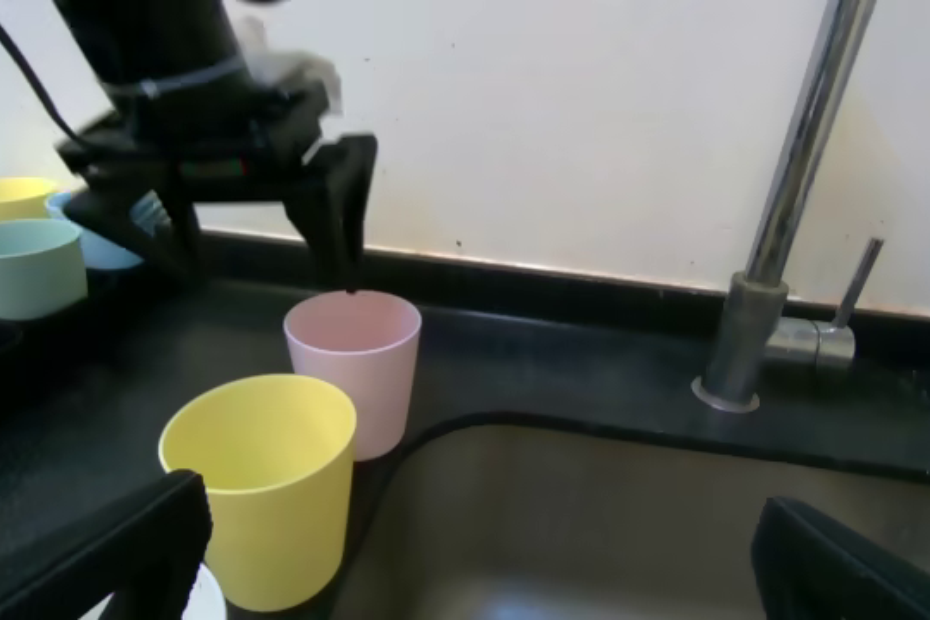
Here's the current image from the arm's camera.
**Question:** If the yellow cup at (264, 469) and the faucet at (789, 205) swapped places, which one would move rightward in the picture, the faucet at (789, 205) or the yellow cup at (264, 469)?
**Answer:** The yellow cup.

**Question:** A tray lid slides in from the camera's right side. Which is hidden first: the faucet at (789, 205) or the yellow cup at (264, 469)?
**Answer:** The faucet.

